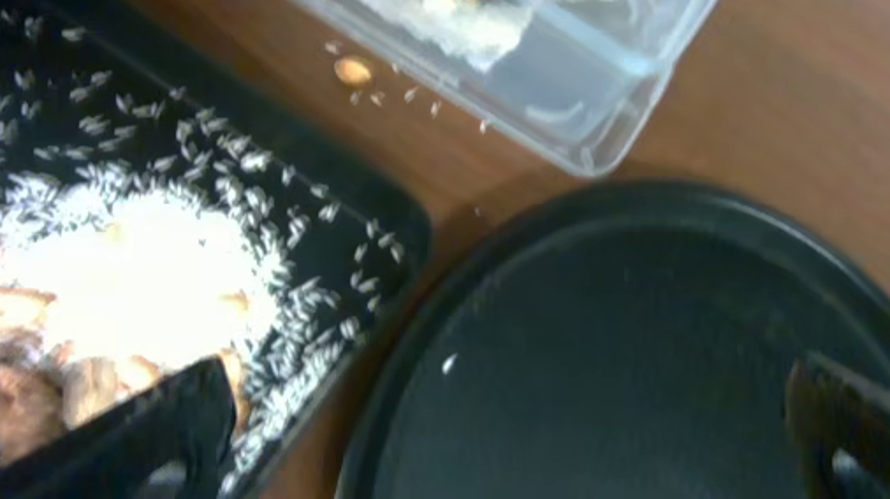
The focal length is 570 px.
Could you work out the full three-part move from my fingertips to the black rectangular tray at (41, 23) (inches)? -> 10 left, 1 up, 9 forward
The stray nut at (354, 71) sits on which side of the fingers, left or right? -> left
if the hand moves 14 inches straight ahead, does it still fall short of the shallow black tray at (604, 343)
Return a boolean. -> false
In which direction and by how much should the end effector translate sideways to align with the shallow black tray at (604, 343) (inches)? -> 2 right
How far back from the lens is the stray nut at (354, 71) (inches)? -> 13
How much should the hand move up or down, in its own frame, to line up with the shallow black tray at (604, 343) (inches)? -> 6 down
